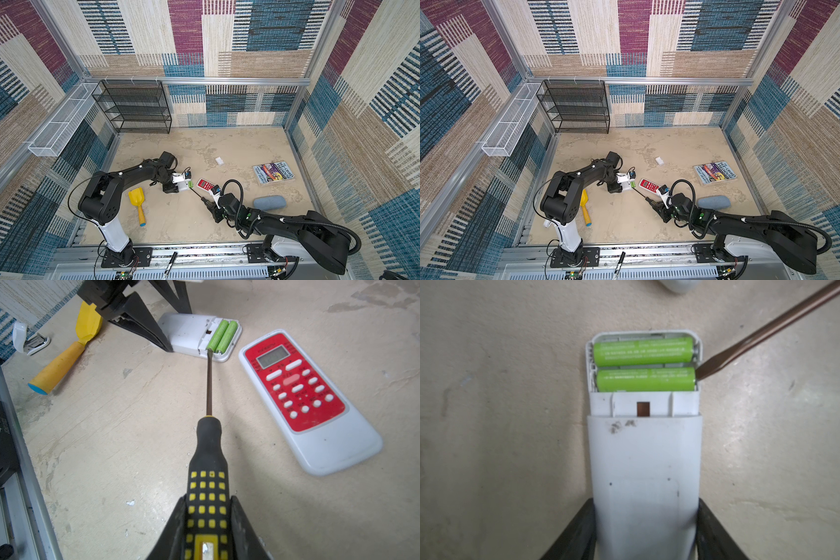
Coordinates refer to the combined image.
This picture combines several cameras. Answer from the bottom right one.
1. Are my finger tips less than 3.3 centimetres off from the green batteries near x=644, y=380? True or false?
False
